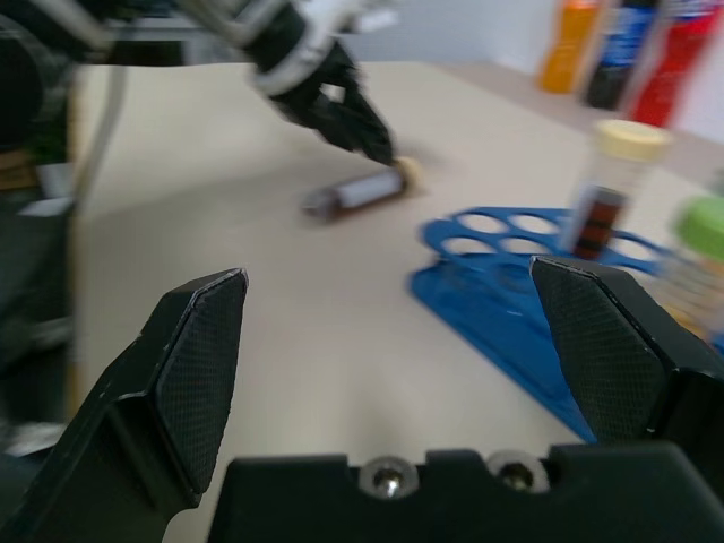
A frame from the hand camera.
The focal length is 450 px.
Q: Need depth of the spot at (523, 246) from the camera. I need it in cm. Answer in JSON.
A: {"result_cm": 29.0}
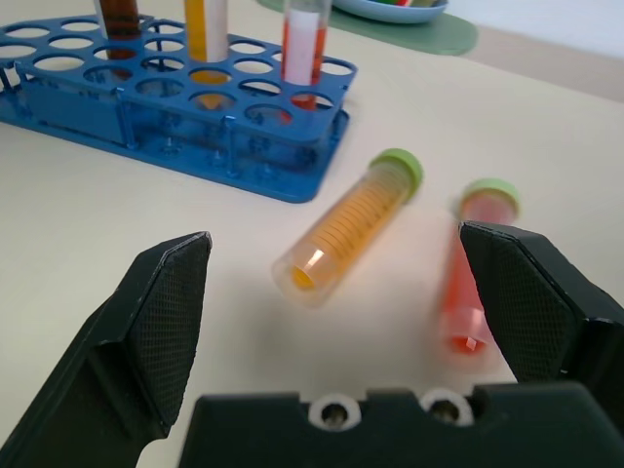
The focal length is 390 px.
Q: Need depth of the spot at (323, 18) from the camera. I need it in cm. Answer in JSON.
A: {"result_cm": 23.7}
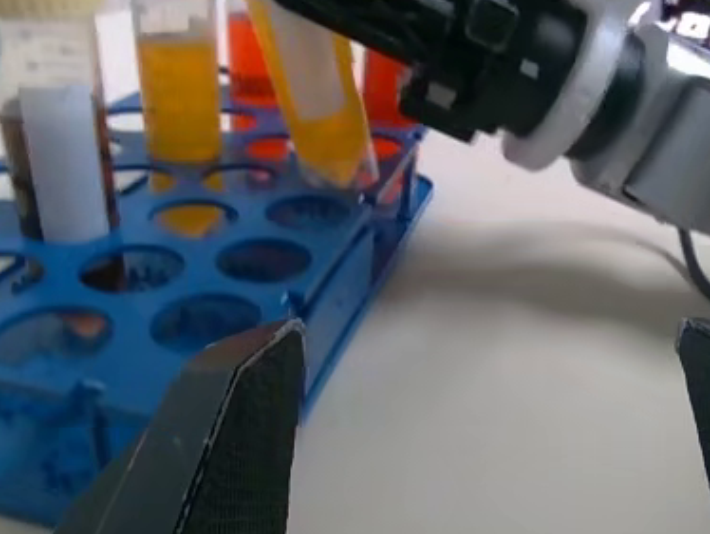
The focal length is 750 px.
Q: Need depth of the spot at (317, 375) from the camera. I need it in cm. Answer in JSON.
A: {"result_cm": 24.9}
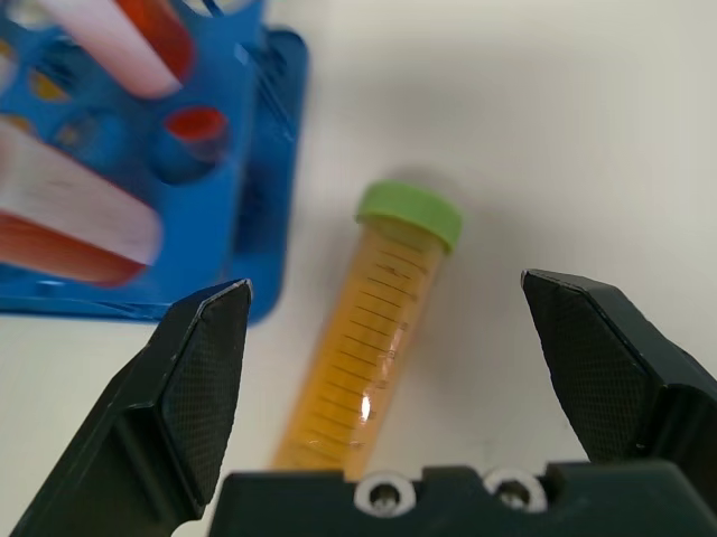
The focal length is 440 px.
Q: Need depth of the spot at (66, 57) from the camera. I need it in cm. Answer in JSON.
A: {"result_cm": 16.8}
